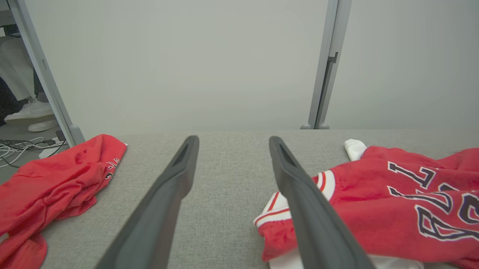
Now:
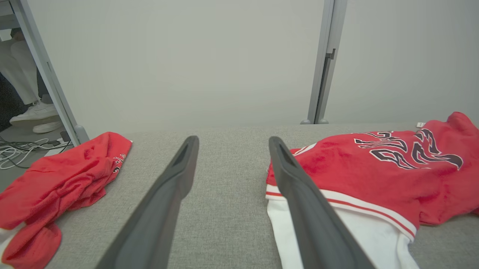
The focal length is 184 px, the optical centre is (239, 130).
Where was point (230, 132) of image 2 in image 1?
[229, 136]
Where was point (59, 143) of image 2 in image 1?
[54, 142]
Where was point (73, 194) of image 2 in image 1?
[60, 202]
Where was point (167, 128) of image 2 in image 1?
[165, 129]
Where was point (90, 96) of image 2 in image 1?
[86, 96]
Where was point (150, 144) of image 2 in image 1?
[146, 147]
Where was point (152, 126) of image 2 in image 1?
[150, 127]
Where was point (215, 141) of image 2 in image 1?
[214, 146]
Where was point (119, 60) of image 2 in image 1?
[116, 59]
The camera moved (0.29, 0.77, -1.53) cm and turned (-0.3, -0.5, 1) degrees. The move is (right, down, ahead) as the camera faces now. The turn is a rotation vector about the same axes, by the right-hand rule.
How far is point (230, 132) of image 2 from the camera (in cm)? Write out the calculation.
In image 1: (229, 136)
Lens distortion: small
Without the rotation = (229, 136) rotated by (0.3, 0.5, -1) degrees = (231, 135)
Parallax in y = 135 - 132 = 3 px, too small to triangulate
Depth by eye ≈ 41.7 cm
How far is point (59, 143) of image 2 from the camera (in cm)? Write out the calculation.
In image 1: (54, 142)
Lens distortion: too large to triangulate
Depth by eye ≈ 109.2 cm
